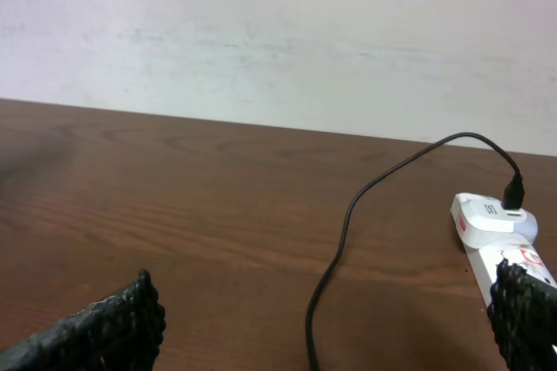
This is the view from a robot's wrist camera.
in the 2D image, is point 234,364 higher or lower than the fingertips Lower.
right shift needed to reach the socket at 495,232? Yes.
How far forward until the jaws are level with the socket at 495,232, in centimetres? 19.7
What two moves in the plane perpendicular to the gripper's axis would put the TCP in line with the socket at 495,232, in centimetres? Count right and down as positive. [16.6, 10.1]
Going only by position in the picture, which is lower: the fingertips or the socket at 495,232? The fingertips.
